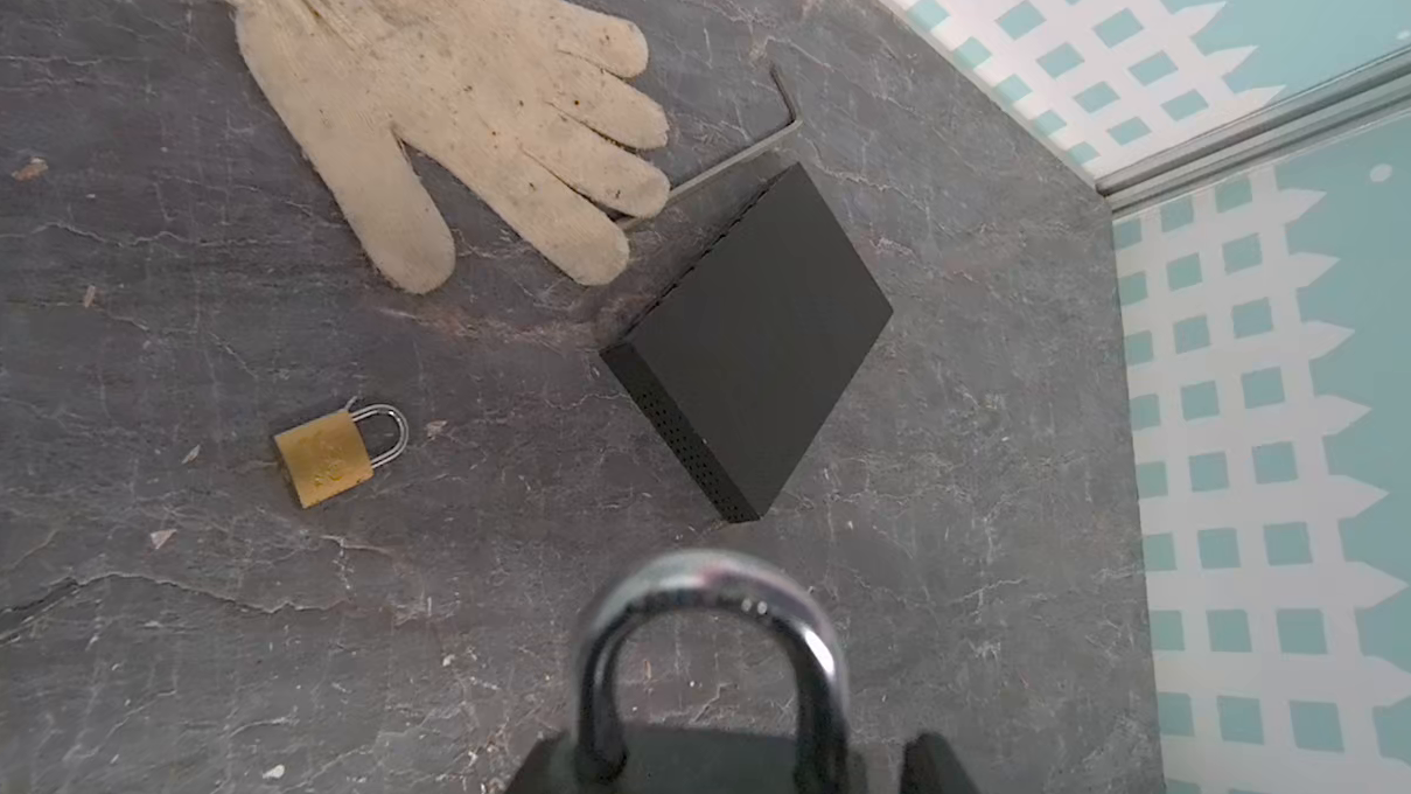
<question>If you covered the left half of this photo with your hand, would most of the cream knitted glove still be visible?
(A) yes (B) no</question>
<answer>B</answer>
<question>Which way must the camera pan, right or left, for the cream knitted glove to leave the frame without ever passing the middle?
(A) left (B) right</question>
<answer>B</answer>
